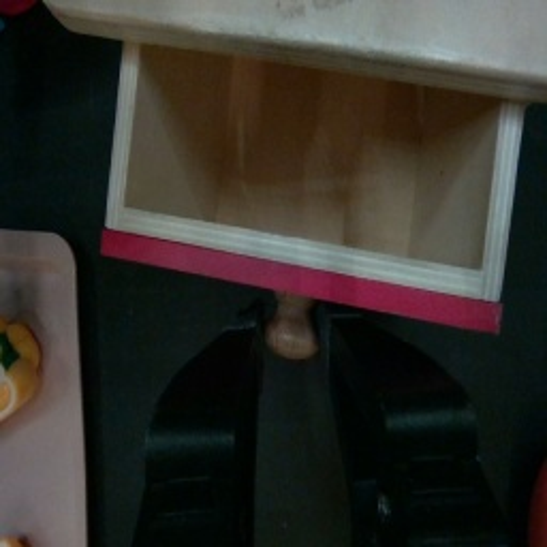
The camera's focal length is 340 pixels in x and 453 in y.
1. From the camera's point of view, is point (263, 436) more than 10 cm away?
yes
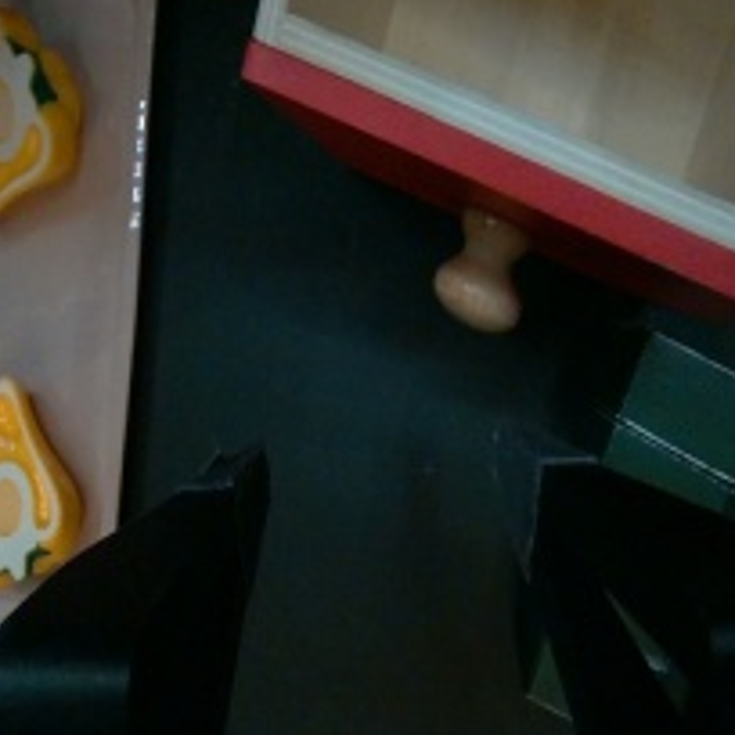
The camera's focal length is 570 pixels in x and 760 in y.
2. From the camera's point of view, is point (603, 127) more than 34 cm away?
no
